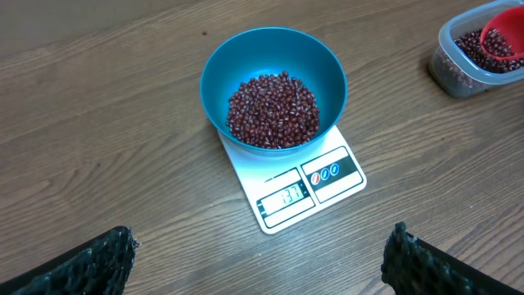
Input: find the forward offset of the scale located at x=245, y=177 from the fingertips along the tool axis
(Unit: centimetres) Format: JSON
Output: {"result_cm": 22.4}
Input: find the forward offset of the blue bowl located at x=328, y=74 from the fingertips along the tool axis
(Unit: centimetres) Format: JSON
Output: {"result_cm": 27.3}
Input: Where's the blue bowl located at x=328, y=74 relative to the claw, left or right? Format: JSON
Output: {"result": "right"}
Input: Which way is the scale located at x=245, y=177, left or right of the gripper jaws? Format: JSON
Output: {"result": "left"}
